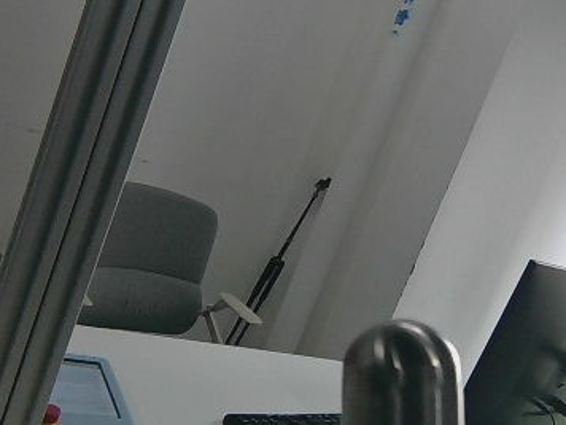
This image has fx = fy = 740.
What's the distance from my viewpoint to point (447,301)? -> 265 cm
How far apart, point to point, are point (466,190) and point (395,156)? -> 30 cm
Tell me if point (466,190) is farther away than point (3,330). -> yep
